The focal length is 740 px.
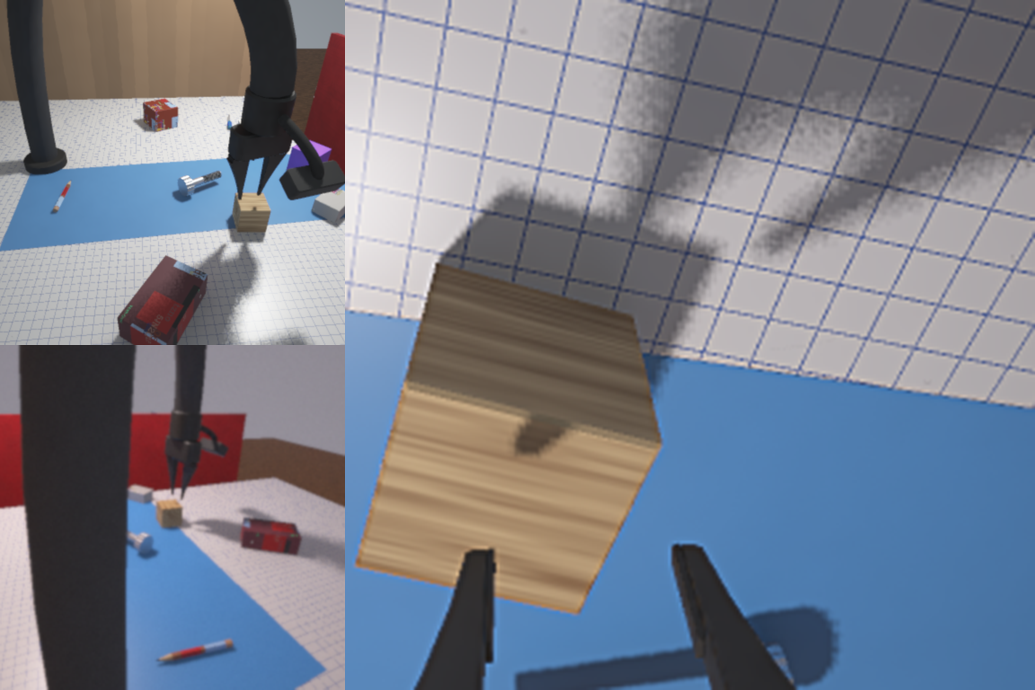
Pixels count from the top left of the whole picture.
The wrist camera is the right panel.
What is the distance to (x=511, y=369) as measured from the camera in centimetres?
14.1

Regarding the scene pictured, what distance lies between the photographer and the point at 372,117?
5.65 inches

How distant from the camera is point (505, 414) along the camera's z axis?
0.430 ft

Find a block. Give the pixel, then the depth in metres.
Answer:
(513, 441), 0.135 metres

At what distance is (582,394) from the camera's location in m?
0.14

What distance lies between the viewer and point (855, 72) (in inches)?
6.31
